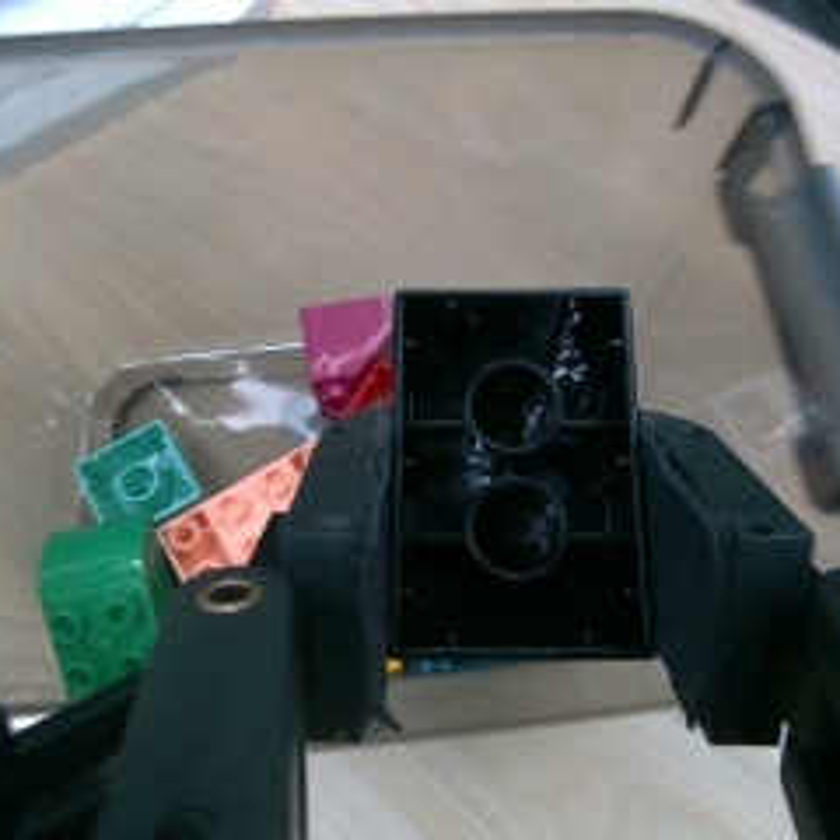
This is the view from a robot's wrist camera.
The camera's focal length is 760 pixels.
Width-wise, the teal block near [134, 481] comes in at 3.1cm.
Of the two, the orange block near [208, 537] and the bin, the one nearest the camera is the orange block.
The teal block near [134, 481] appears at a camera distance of 25.0cm.
